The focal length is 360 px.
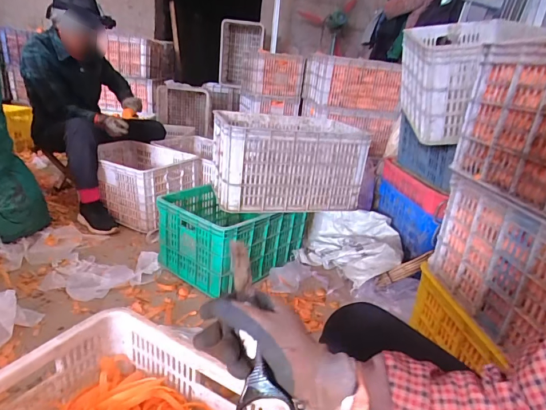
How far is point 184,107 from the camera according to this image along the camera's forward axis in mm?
2692

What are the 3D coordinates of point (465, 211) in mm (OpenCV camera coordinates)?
(423, 13, 800)

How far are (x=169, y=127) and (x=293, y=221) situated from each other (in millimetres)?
1276

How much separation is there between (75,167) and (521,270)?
1501 millimetres

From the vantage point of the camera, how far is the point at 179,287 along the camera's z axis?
1.185m

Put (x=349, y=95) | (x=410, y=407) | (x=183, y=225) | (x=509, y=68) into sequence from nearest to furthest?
(x=410, y=407) < (x=509, y=68) < (x=183, y=225) < (x=349, y=95)

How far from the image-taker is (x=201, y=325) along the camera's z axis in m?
1.037

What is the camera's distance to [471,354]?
734 mm

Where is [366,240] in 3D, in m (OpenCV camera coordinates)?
(0.359, 0.138, 1.403)

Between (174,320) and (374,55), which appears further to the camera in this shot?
(374,55)

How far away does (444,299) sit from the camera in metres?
0.833

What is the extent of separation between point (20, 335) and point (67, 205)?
906 mm

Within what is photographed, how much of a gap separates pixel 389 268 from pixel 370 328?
0.778m

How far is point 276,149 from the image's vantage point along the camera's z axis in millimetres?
1161

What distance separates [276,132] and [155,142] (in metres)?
0.957

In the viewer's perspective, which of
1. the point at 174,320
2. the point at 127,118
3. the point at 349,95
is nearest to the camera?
the point at 174,320

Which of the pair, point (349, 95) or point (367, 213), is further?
point (349, 95)

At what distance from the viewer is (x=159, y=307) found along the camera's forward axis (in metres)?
1.100

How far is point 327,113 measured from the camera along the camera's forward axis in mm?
2067

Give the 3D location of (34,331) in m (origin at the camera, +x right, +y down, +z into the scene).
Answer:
(-0.632, 0.334, 0.961)

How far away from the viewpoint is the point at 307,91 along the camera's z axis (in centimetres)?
229.3

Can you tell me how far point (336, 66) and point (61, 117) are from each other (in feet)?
4.510

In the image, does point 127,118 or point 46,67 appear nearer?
point 46,67
